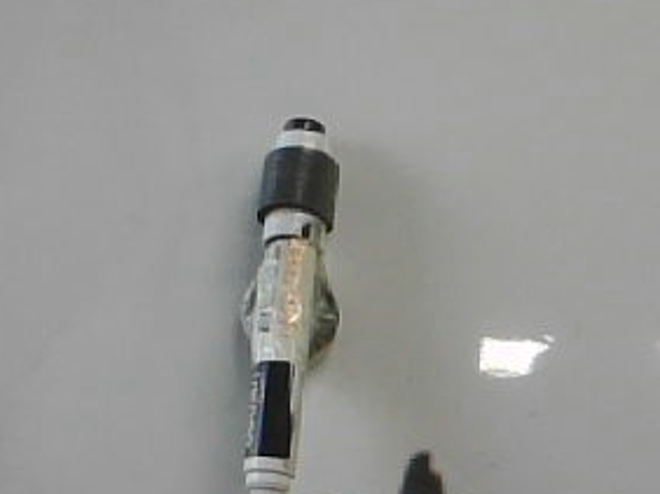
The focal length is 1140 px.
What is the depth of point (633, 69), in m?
0.37
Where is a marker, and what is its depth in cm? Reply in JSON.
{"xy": [291, 307], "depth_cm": 34.4}
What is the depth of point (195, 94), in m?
0.37
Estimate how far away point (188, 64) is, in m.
0.38
